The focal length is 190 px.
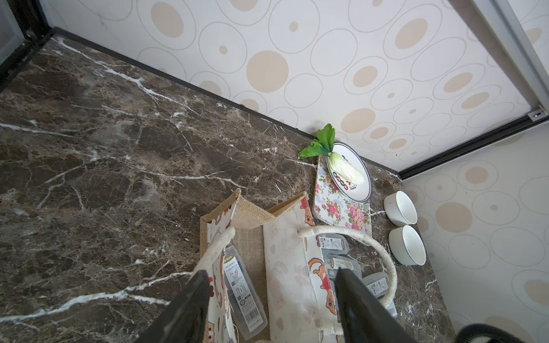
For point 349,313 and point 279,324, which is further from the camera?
point 279,324

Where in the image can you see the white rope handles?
(326,229)

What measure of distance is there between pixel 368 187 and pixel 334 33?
0.430 m

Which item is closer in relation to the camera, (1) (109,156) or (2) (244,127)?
(1) (109,156)

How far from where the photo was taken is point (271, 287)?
1.096 ft

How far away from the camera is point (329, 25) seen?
0.397 metres

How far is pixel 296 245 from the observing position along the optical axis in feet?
1.024

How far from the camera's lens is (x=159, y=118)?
1.275 feet

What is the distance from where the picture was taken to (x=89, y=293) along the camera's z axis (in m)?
0.246

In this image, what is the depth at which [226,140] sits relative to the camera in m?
0.450

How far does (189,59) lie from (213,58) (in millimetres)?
54

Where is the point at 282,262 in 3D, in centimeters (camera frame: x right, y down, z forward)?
(1.8, 14.5, 32.6)

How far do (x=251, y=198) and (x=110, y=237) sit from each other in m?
0.239

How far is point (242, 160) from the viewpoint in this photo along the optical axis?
0.451 meters

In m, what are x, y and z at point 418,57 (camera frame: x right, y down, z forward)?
(0.347, -0.253, 0.455)

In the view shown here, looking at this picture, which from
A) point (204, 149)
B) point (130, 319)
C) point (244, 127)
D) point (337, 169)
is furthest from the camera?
point (337, 169)

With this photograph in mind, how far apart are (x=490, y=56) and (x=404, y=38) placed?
227 millimetres

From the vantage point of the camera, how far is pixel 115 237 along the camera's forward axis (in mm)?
281
